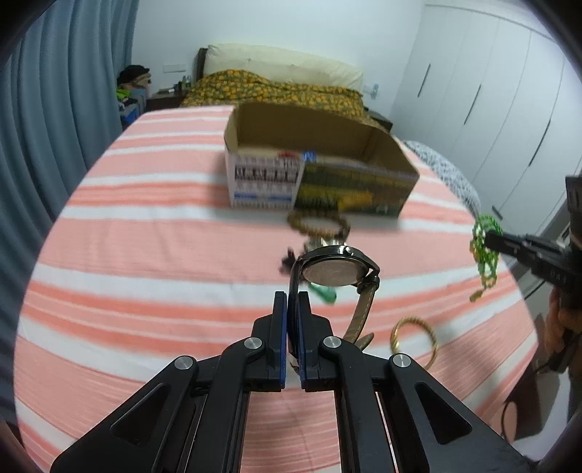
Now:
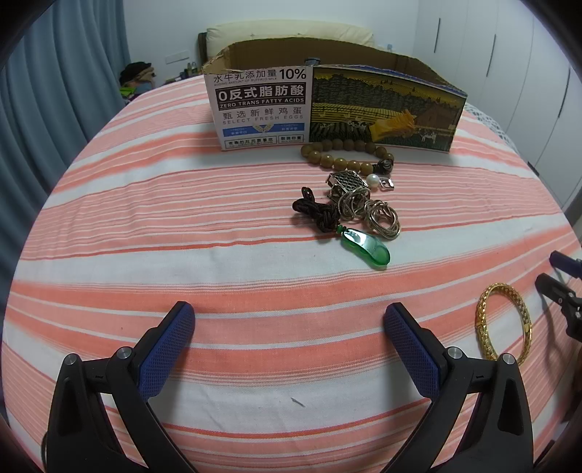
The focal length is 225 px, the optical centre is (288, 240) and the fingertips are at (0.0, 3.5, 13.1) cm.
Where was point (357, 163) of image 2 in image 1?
[324, 230]
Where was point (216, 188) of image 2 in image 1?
[229, 239]
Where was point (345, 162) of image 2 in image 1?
[316, 230]
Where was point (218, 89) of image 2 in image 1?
[237, 166]
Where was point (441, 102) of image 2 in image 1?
[395, 185]
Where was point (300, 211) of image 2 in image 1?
[285, 264]
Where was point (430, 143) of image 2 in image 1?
[383, 213]
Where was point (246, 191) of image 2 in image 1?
[250, 245]
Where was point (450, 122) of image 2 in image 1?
[401, 197]
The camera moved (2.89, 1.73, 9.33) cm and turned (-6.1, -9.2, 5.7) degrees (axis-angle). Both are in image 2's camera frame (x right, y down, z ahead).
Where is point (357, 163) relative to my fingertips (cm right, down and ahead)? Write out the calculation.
In image 1: (324, 230)
Lens distortion: too large to triangulate
Estimated depth: about 17.3 cm
Right of the camera: about 5.7 cm
Down from the camera: about -6.4 cm
Offset = (right, down, depth) - fingertips = (5.7, -6.4, 17.3) - (0.0, 3.5, 13.1) = (5.7, -9.9, 4.2) cm
Between the fingers? no
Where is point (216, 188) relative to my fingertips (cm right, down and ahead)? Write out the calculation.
In image 1: (229, 239)
Lens distortion: small
With the camera's turn undone = (229, 239) rotated by (6.1, 9.2, -5.7) degrees = (265, 219)
Shift in x = 265 - 216 = 49 px
Pixels from centre = 265 - 288 = -23 px
Depth = (focal length * move right - pixels from centre * move ahead) / shift = (225 * 2.89 - (-23) * 9.33) / 49 = (650.25 - (-214.59)) / 49 = 864.84 / 49 = 17.6 cm
Right of the camera: about -6.0 cm
Down from the camera: about -4.4 cm
Offset = (right, down, depth) - fingertips = (-6.0, -4.4, 17.6) - (0.0, 3.5, 13.1) = (-6.0, -7.9, 4.5) cm
Between the fingers? no
